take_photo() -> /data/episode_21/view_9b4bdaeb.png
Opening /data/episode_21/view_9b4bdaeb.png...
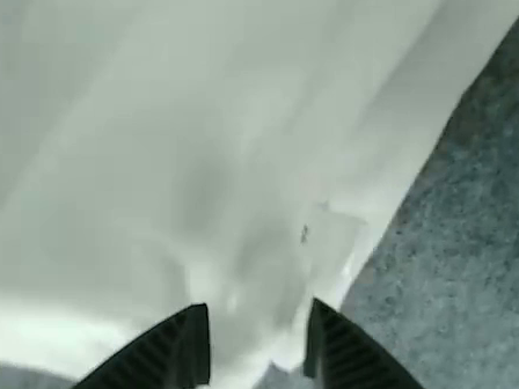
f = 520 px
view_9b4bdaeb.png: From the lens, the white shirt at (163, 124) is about one hundred twenty-two millimetres away.
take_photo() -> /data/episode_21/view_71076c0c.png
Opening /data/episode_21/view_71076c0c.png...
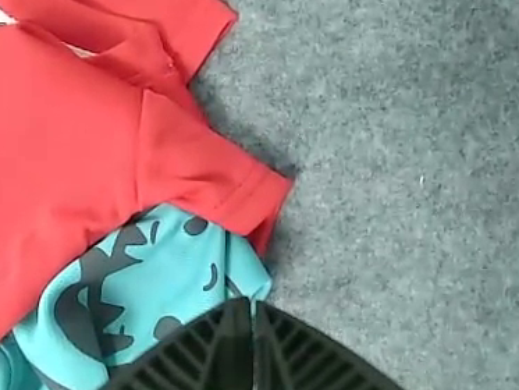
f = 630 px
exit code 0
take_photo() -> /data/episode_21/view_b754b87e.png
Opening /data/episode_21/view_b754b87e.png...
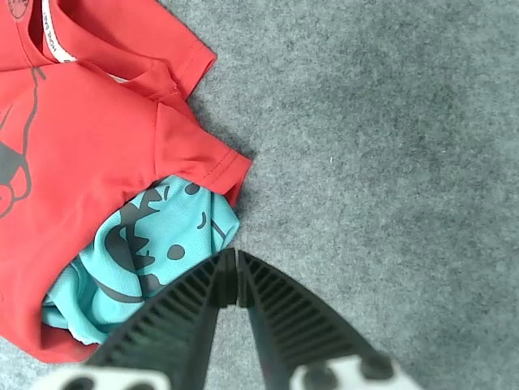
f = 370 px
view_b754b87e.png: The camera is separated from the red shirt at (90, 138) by two hundred twelve millimetres.
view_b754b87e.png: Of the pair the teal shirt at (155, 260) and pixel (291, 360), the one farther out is the teal shirt at (155, 260).
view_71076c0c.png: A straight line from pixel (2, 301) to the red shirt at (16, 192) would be thirty-nine millimetres long.
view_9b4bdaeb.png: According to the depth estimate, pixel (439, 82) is one hundred thirty-nine millimetres from the camera.
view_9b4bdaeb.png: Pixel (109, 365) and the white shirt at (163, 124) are fifty-five millimetres apart.
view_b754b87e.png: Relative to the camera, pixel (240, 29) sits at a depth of two hundred forty-one millimetres.
